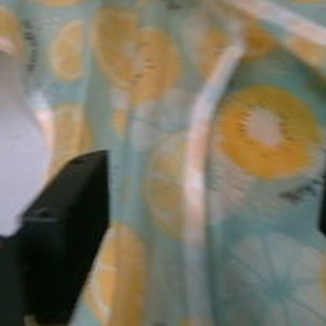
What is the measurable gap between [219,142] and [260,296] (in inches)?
2.51

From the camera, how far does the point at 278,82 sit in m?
0.17

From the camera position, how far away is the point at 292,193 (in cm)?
14.9

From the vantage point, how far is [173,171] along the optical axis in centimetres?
15.6

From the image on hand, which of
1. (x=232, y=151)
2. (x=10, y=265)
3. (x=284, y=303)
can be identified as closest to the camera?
(x=10, y=265)

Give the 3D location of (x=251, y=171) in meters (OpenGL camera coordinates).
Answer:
(0.037, -0.003, -0.155)

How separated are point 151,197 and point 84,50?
0.08 meters

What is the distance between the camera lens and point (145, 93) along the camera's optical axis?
171mm

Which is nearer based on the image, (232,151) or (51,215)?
(51,215)

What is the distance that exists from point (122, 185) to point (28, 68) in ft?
0.27

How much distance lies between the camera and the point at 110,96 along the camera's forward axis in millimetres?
177

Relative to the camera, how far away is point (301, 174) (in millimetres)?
151

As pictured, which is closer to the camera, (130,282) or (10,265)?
(10,265)

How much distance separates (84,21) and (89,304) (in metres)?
0.13

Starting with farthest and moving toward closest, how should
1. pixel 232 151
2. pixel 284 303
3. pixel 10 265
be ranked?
pixel 232 151 > pixel 284 303 > pixel 10 265

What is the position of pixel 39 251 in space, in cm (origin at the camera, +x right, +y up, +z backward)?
(-2.2, -1.6, -6.8)

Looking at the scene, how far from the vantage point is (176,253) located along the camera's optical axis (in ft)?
0.47

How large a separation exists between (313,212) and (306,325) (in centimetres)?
4.1

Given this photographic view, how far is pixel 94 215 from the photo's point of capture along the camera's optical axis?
0.285 feet

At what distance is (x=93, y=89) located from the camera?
17.7 cm

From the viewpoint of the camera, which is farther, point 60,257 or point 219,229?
point 219,229

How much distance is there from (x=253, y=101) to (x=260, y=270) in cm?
7.4

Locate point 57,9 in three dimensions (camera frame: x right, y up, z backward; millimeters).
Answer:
(-54, 79, -190)
